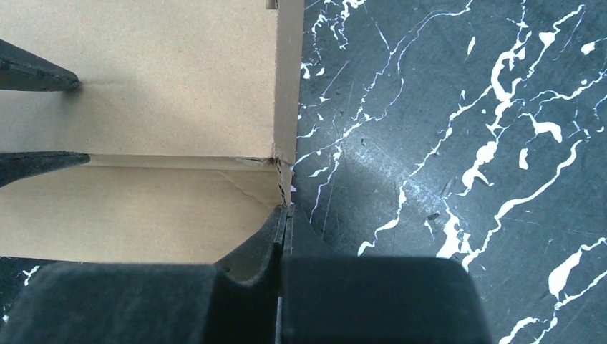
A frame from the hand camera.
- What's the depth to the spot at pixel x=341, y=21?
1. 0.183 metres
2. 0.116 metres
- 1
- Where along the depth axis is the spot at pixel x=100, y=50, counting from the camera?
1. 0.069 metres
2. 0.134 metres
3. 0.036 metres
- 2
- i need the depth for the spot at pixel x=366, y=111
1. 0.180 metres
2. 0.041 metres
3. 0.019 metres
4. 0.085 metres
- 1
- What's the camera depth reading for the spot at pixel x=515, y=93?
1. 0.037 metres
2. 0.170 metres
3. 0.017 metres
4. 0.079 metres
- 2
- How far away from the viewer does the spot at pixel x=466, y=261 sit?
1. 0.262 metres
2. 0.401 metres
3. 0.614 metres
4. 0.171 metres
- 4
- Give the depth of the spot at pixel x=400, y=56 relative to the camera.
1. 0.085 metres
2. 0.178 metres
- 2
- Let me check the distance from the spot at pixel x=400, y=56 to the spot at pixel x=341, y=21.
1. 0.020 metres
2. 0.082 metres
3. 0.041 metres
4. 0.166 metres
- 3
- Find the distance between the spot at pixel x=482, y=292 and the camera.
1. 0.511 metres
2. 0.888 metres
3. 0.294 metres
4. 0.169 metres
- 4
